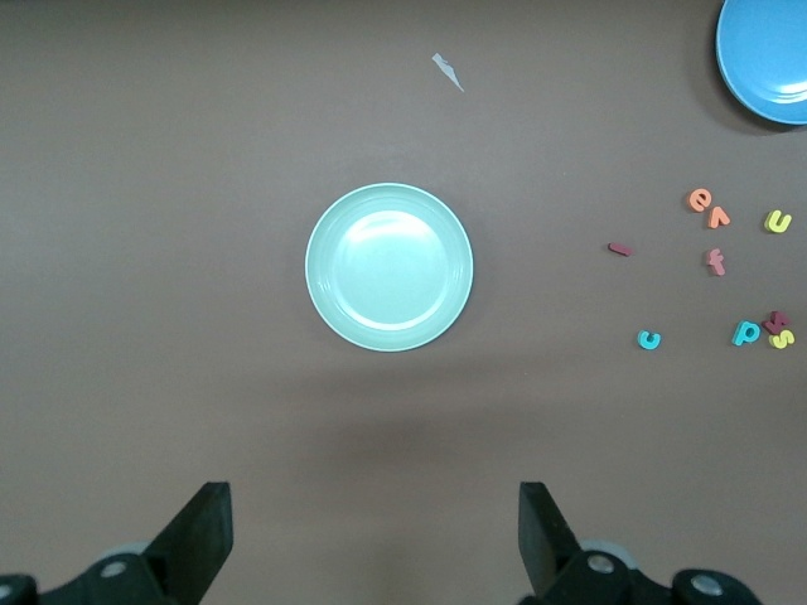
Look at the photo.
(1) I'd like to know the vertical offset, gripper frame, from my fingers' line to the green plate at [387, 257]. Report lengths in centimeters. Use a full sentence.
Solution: Seen from the wrist camera, the green plate at [387, 257] sits off the gripper axis vertically, at 8.5 centimeters up.
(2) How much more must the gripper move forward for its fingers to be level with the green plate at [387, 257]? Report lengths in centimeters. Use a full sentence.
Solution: Only counting the approach direction, the green plate at [387, 257] is forward of the fingertip plane by 43.7 centimeters.
